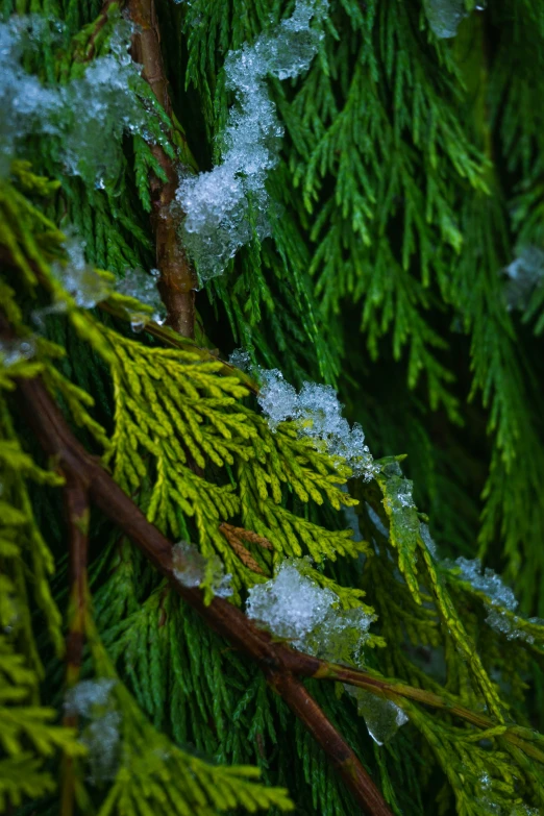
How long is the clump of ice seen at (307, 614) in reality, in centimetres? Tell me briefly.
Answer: Roughly 3.8 centimeters.
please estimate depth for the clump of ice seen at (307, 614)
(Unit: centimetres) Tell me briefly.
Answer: 31.7 centimeters.
